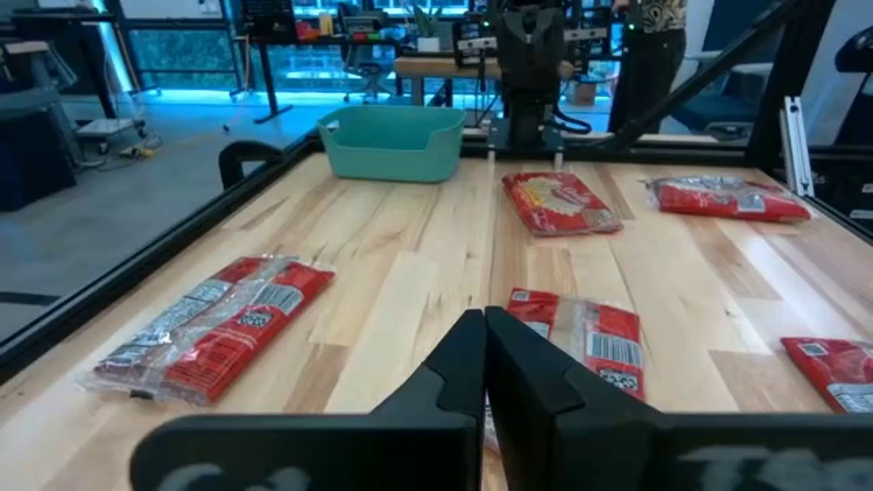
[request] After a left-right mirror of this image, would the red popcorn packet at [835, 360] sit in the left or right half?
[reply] left
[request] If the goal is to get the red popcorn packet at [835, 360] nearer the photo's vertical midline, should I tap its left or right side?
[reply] right
